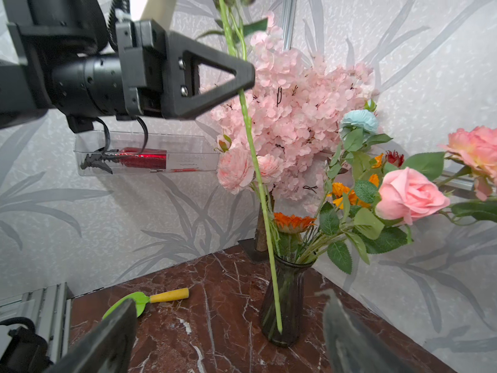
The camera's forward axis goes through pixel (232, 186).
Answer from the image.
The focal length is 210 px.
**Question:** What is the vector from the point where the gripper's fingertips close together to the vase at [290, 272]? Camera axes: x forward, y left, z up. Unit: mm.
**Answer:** (339, -127, -113)

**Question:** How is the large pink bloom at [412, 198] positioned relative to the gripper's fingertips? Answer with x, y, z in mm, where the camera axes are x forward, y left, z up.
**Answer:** (114, -184, 40)

